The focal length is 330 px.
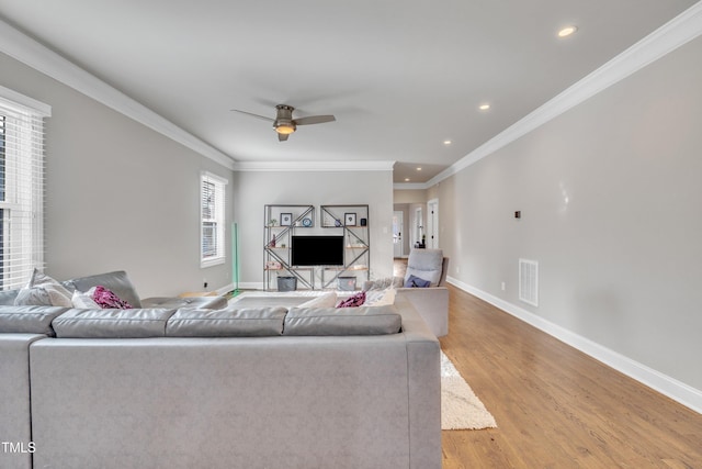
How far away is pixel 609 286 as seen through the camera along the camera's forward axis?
10.0 feet

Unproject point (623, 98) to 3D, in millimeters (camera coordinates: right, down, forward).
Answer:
(2392, -1194, 2898)

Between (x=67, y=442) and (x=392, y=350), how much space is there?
1.56m

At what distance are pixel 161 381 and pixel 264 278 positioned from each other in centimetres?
548

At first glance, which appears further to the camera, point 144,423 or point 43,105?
point 43,105

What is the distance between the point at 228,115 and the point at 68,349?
3390mm

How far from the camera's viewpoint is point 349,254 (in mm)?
6992

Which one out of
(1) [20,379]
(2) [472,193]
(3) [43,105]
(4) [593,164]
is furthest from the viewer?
(2) [472,193]

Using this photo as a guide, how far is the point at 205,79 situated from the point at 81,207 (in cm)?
167

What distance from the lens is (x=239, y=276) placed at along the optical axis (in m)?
6.93

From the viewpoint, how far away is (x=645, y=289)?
2682 millimetres

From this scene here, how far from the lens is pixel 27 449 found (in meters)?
1.52

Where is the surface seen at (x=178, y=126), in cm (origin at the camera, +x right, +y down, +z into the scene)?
(-243, -151, 464)

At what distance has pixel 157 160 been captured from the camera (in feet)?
14.1

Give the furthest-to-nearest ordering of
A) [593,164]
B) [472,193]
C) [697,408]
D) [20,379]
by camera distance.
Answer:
[472,193]
[593,164]
[697,408]
[20,379]

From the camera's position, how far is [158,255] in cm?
430

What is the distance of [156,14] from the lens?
2.24 meters

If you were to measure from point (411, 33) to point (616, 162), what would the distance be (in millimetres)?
2185

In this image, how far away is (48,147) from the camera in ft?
9.03

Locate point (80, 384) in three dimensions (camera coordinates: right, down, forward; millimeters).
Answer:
(-1238, 688, 1512)

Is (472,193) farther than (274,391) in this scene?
Yes

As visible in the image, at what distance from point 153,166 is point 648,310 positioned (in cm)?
535
